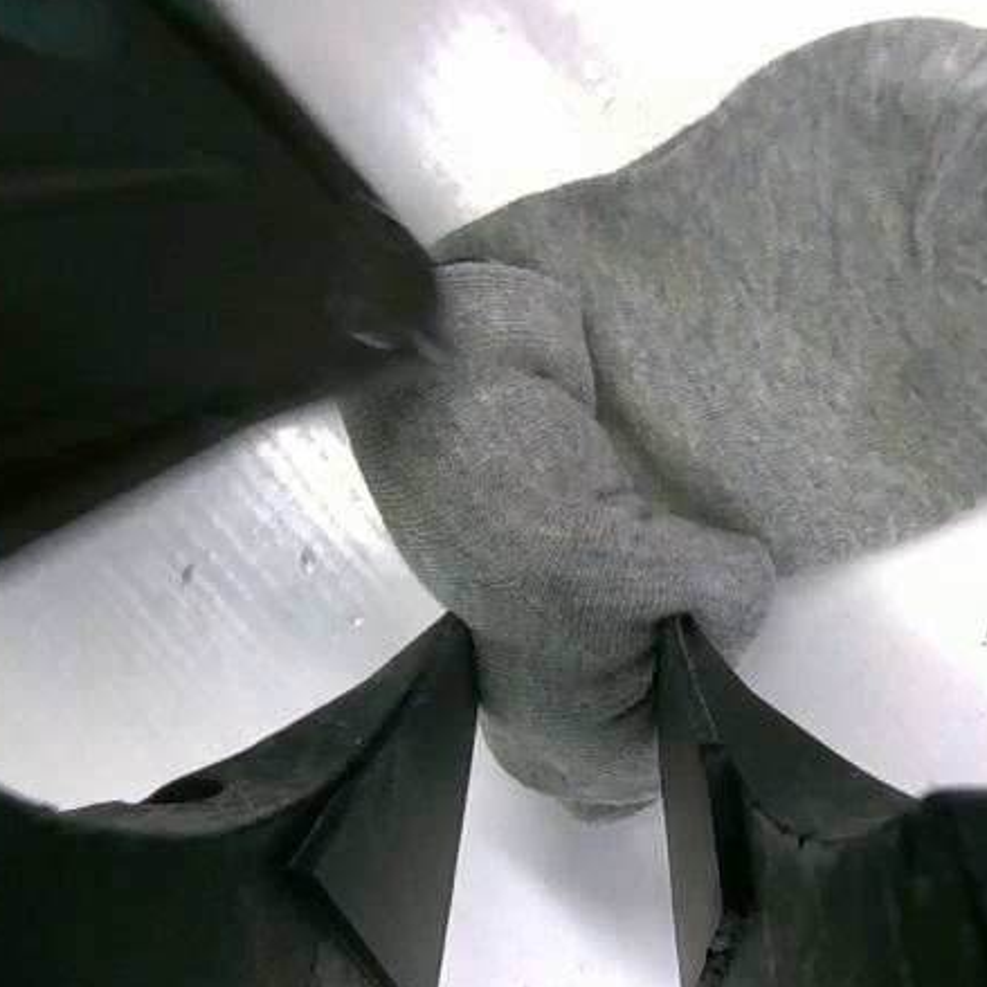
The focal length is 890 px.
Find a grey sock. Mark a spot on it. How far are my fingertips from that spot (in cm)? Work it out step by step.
Where the fingertips would meet: pixel (566, 633), depth ≈ 14.9 cm
Grey sock: pixel (752, 354), depth ≈ 14.8 cm
Ahead = object depth - fingertip depth = 14.8 - 14.9 = -0.1 cm
Right of the fingertips ≈ 3.1 cm
Down from the fingertips ≈ -4.7 cm
Distance = √(ahead² + right² + down²) = √((-0.1)² + 3.1² + (-4.7)²) = 5.6 cm
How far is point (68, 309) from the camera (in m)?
0.066
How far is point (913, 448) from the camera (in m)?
0.147
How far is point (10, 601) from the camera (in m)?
0.169
